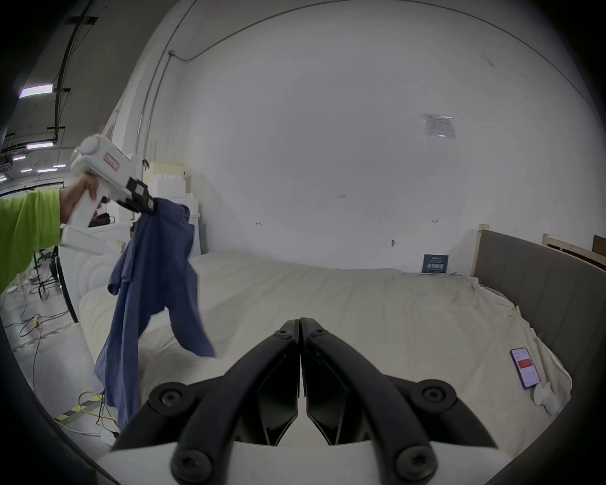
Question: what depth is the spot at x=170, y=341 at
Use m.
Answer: Looks like 0.421 metres.

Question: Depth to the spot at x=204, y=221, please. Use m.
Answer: Close to 1.631 metres.

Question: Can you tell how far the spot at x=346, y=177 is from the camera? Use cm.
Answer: I'd say 112.0 centimetres.

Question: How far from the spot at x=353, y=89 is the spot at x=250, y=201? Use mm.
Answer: Looks like 1140 millimetres.

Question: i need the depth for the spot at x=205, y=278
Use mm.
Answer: Roughly 922 millimetres.

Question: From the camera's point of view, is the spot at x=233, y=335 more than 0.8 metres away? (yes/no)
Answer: no

